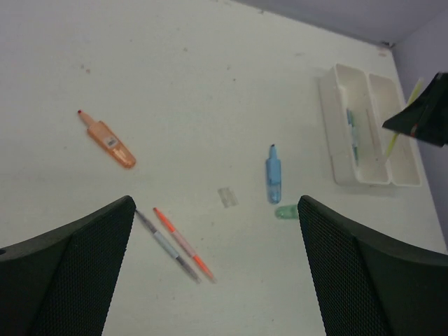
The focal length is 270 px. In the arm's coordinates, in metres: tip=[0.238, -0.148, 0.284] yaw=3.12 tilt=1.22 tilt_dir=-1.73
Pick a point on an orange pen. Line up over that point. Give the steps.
Orange pen: at (183, 244)
Where the gripper would land: (149, 248)
Gap right in the picture ≈ 0.048 m
Gap up in the picture ≈ 0.008 m
Picture right, in the arm's axes = (cos(yaw), sin(yaw)) = (cos(3.12), sin(3.12)) = (-1.000, 0.022)
Picture up, in the arm's axes = (-sin(yaw), cos(yaw)) = (-0.022, -1.000)
Move = gap right × picture right + gap up × picture up = 0.048 × (-1.000, 0.022) + 0.008 × (-0.022, -1.000) = (-0.048, -0.007) m
Target = tip + move = (0.238, -0.148) + (-0.048, -0.007) = (0.190, -0.155) m
Length of the move = √((-0.048)² + (-0.007)²) = 0.049 m
Lined up to begin with (within 0.02 m)? 0.049 ≥ 0.02, so no
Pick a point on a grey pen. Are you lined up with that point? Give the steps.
Grey pen: at (166, 245)
Where the gripper would land: (149, 248)
Gap right in the picture ≈ 0.023 m
Gap up in the picture ≈ 0.004 m
Picture right, in the arm's axes = (cos(yaw), sin(yaw)) = (cos(3.12), sin(3.12)) = (-1.000, 0.022)
Picture up, in the arm's axes = (-sin(yaw), cos(yaw)) = (-0.022, -1.000)
Move = gap right × picture right + gap up × picture up = 0.023 × (-1.000, 0.022) + 0.004 × (-0.022, -1.000) = (-0.023, -0.003) m
Target = tip + move = (0.238, -0.148) + (-0.023, -0.003) = (0.215, -0.151) m
Length of the move = √((-0.023)² + (-0.003)²) = 0.023 m
Lined up (within 0.02 m)? 0.023 ≥ 0.02, so no
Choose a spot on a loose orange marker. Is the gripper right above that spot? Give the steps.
Loose orange marker: at (108, 140)
Where the gripper would land: (149, 248)
Gap right in the picture ≈ -0.075 m
Gap up in the picture ≈ 0.149 m
Picture right, in the arm's axes = (cos(yaw), sin(yaw)) = (cos(3.12), sin(3.12)) = (-1.000, 0.022)
Picture up, in the arm's axes = (-sin(yaw), cos(yaw)) = (-0.022, -1.000)
Move = gap right × picture right + gap up × picture up = -0.075 × (-1.000, 0.022) + 0.149 × (-0.022, -1.000) = (0.072, -0.151) m
Target = tip + move = (0.238, -0.148) + (0.072, -0.151) = (0.310, -0.299) m
Length of the move = √(0.072² + (-0.151)²) = 0.167 m
Lined up (within 0.02 m)? 0.167 ≥ 0.02, so no
